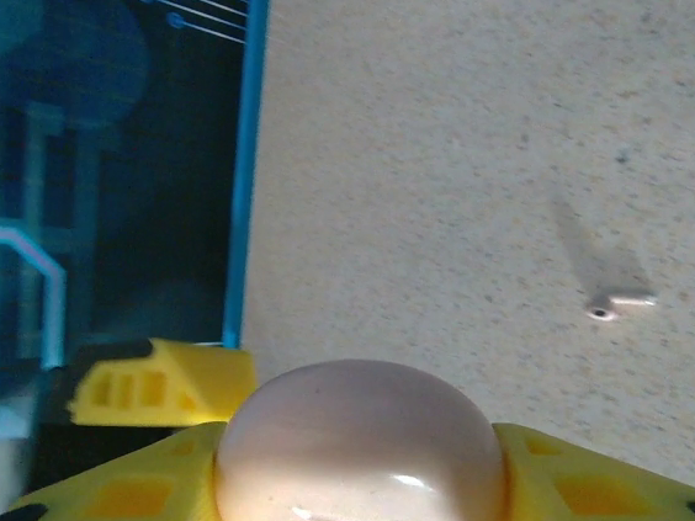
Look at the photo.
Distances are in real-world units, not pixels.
As the crow flies, point (371,196) to point (679,382) is 0.27 m.
Measured from the camera, point (281,423) is 0.08 m away.
The vector from point (64,437) to point (373,76) has a length of 0.37 m.
For point (64,437) versus point (371,196), the deeper object is point (371,196).
Seen from the camera, of point (579,67) and point (373,76) the further one is point (373,76).
Measured from the camera, point (689,104) is 0.23 m away.
The straight-line distance between point (689,104) and point (281,423) is 0.26 m.
